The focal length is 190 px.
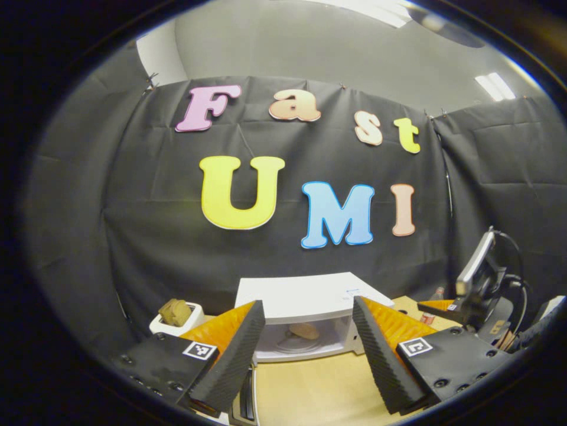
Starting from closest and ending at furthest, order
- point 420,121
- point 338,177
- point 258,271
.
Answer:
point 258,271, point 338,177, point 420,121

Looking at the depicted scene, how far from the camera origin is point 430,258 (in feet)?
2.793

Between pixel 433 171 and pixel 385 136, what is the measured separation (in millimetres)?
453

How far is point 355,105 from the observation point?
880mm

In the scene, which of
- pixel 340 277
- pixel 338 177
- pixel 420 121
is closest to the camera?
pixel 340 277

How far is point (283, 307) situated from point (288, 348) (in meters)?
0.249

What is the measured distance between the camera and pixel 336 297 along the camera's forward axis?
1.536ft

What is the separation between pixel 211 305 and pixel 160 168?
2.258 ft

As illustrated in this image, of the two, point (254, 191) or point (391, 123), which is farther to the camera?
point (391, 123)

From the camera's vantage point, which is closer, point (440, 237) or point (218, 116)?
point (218, 116)

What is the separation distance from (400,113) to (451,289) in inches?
54.60

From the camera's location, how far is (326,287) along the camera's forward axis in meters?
0.543

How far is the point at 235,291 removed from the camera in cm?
69.3

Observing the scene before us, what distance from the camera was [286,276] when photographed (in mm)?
750

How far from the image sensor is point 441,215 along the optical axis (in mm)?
897

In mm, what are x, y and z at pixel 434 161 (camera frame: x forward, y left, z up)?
(945, -1026, 417)

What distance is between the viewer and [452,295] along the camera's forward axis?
714mm

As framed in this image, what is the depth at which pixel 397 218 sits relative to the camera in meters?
0.859

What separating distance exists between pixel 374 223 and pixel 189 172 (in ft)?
2.882

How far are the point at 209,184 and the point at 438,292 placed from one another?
101.0 cm

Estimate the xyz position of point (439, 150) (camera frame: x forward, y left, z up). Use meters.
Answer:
(0.942, -1.096, 0.530)

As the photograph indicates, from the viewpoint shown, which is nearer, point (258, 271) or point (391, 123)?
point (258, 271)

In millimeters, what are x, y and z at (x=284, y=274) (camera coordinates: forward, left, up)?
(745, 1, -290)
